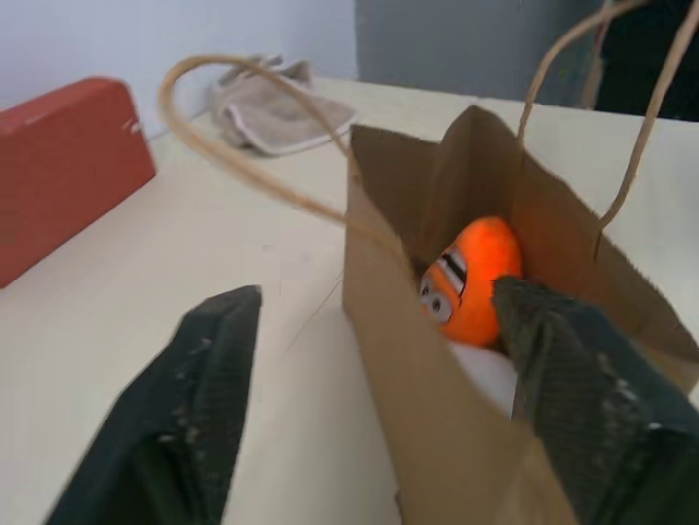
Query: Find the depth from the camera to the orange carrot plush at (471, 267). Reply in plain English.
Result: Seen from the camera, the orange carrot plush at (471, 267) lies at a depth of 247 mm.
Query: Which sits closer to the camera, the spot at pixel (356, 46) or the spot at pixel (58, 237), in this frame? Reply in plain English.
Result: Checking the spot at pixel (356, 46) against the spot at pixel (58, 237), the one with less depth is the spot at pixel (58, 237).
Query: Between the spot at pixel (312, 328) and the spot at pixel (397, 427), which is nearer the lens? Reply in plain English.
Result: In this photo, of the spot at pixel (397, 427) and the spot at pixel (312, 328), the one closer to the camera is the spot at pixel (397, 427).
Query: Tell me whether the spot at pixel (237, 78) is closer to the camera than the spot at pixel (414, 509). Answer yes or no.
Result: no
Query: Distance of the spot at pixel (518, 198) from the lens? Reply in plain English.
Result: Along the camera's viewing axis, the spot at pixel (518, 198) is 242 mm out.
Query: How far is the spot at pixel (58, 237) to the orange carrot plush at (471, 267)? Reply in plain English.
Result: The distance separating the spot at pixel (58, 237) and the orange carrot plush at (471, 267) is roughly 415 mm.
